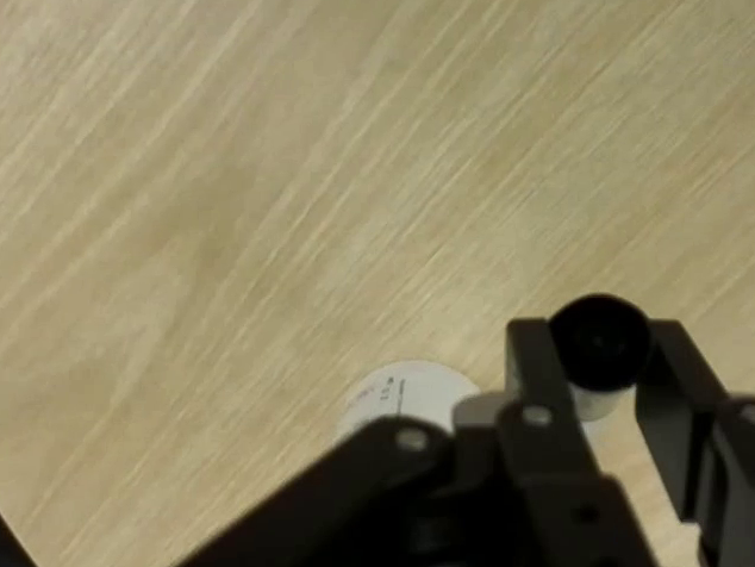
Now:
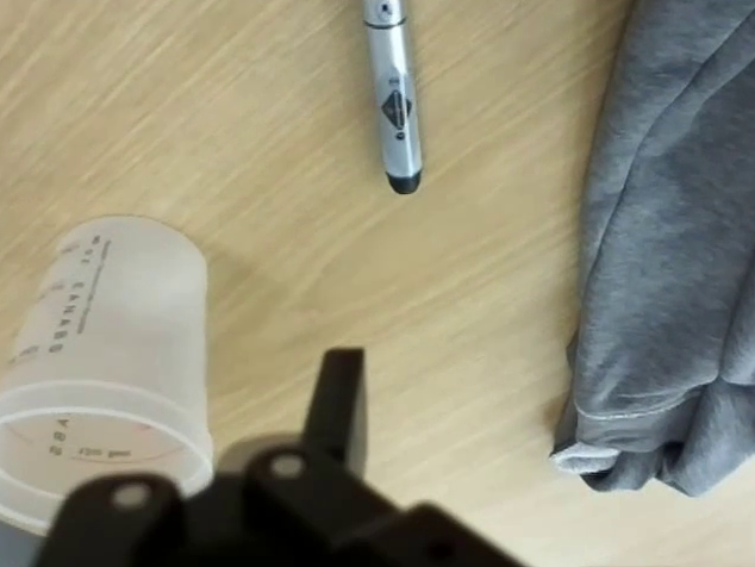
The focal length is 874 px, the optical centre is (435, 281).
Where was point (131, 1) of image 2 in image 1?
[435, 130]
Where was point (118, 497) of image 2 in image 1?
on the gripper
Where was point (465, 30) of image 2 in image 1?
[751, 120]
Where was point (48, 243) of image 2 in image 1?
[337, 397]
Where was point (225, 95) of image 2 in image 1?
[516, 217]
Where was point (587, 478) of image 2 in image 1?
out of view
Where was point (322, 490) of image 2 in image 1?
on the gripper
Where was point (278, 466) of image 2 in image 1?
on the gripper
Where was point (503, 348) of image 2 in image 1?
out of view
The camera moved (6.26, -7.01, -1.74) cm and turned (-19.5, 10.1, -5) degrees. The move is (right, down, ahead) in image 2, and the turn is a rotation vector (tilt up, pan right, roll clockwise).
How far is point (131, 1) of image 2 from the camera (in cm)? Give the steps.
Match in image 1: (435, 130)
Lens distortion: small
With the camera's turn undone = (435, 130) rotated by (19.5, -10.1, 5) degrees = (297, -222)
Disparity in y = -222 − 1 = -223 px
Pixels from centre = -222 − 281 = -503 px
Depth = (focal length × move down − pixels from centre × move ahead) ÷ disparity = (874 × (-7.01) − (-503) × (-1.74)) ÷ (-223) = (-6126.74 − 875.22) ÷ (-223) = -7001.96 ÷ (-223) = 31.4 cm
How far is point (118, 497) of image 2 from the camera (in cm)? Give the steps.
Match in image 1: it moves with the camera, so can't triangulate
Depth ≈ 10.6 cm
